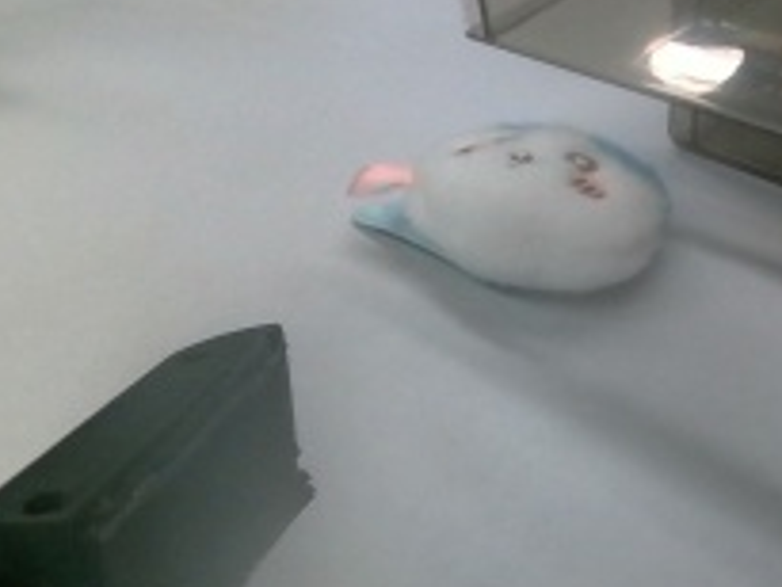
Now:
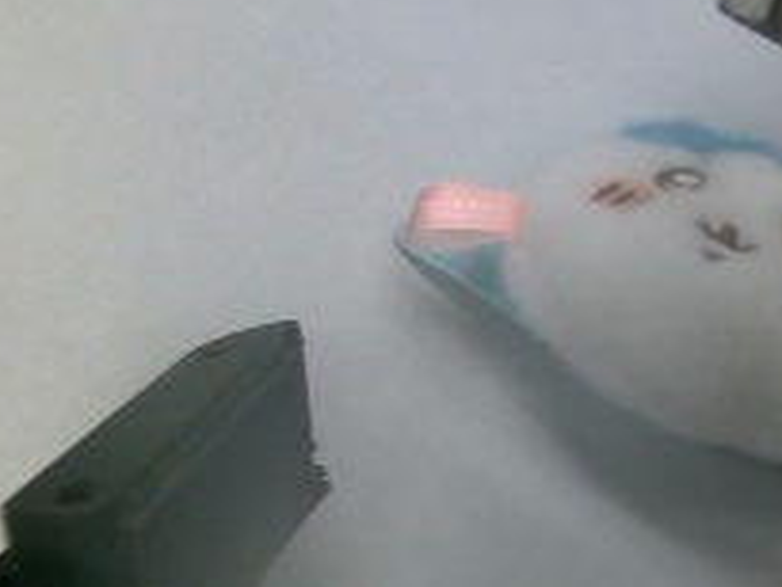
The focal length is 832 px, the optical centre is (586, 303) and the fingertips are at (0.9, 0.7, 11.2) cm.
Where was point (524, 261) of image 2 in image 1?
[418, 197]
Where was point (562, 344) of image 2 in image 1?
[439, 240]
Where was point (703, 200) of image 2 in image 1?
[515, 144]
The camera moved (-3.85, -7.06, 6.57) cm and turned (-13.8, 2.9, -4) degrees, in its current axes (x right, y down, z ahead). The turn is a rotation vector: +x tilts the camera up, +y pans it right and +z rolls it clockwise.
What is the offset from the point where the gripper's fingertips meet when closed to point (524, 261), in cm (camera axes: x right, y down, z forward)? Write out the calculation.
Match in image 1: (418, 197)
Lens distortion: small
With the camera's turn undone = (418, 197) rotated by (13.8, -2.9, 4) degrees = (377, -34)
Parallax in y = -34 − 261 = -295 px
Pixels from centre = -34 − 303 = -337 px
Depth = (focal length × move down − pixels from centre × move ahead) / parallax = (832 × (-7.06) − (-337) × 6.57) / (-295) = (-5873.92 − (-2214.09)) / (-295) = -3659.83 / (-295) = 12.4 cm
Right of the camera = (x − centre x) × depth / focal length = (524 − 586) × 12.4 / 832 = -0.9 cm
Down from the camera = (y − centre y) × depth / focal length = (261 − 303) × 12.4 / 832 = -0.6 cm
From the fingertips = (right, down, depth) − fingertips = (-0.9, -0.6, 12.4) − (0.9, 0.7, 11.2) = (-1.8, -1.3, 1.2) cm
Between the fingers? no
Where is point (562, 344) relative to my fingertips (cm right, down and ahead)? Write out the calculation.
Match in image 1: (439, 240)
Lens distortion: small
With the camera's turn undone = (439, 240) rotated by (13.8, -2.9, 4) degrees = (399, 16)
Parallax in y = 16 − 344 = -328 px
Pixels from centre = 16 − 303 = -287 px
Depth = (focal length × move down − pixels from centre × move ahead) / parallax = (832 × (-7.06) − (-287) × 6.57) / (-328) = (-5873.92 − (-1885.59)) / (-328) = -3988.33 / (-328) = 12.2 cm
Right of the camera = (x − centre x) × depth / focal length = (562 − 586) × 12.2 / 832 = -0.4 cm
Down from the camera = (y − centre y) × depth / focal length = (344 − 303) × 12.2 / 832 = 0.6 cm
From the fingertips = (right, down, depth) − fingertips = (-0.4, 0.6, 12.2) − (0.9, 0.7, 11.2) = (-1.3, -0.1, 1.0) cm
Between the fingers? maybe
